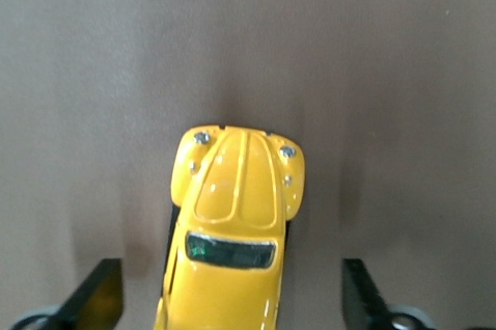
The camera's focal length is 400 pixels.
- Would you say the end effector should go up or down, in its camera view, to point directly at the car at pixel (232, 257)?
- up
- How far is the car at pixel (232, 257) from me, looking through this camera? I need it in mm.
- 129 millimetres
